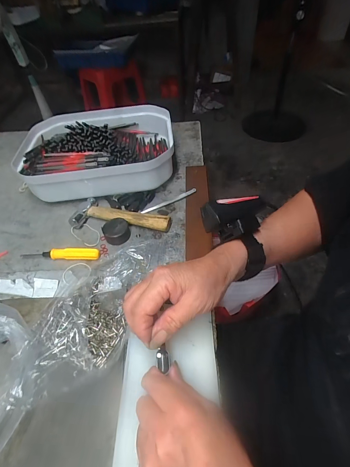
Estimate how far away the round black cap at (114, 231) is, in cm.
39.8
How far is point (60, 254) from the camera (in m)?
0.37
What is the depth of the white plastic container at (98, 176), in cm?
49.7
